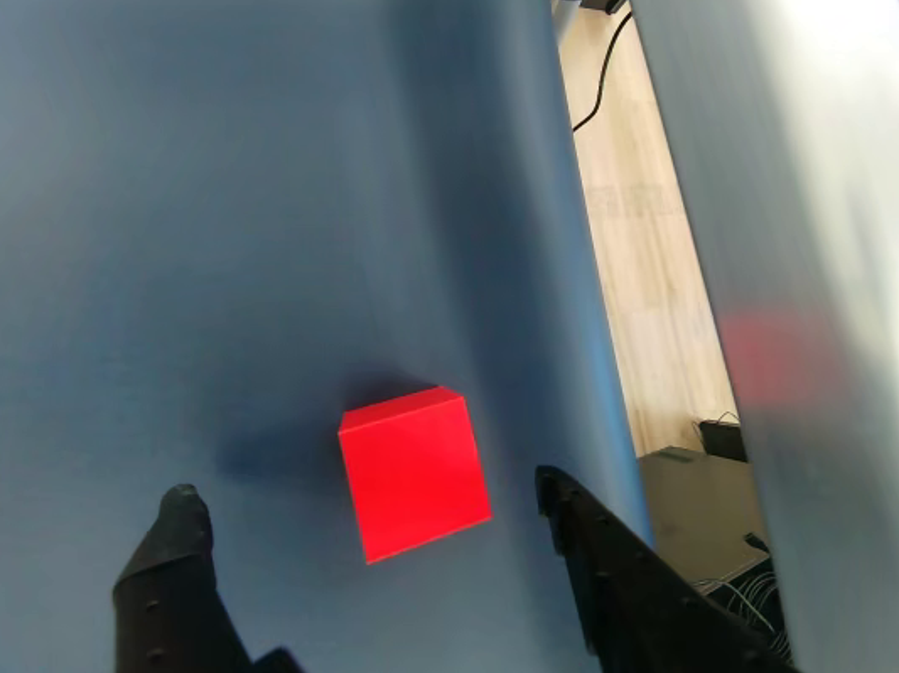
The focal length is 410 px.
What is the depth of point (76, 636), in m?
0.128
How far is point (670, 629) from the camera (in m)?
0.069
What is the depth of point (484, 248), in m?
0.171
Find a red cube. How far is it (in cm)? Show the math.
Position in the image: (409, 446)
Opposite edges: (352, 487), (478, 457)
Size in the image = √((478 - 352)² + (487 - 457)²) = 130 px
Actual size ≈ 3.8 cm
Distance from the camera = focal length × actual size / size in the image = 410 × 3.8 / 130 = 12.0 cm
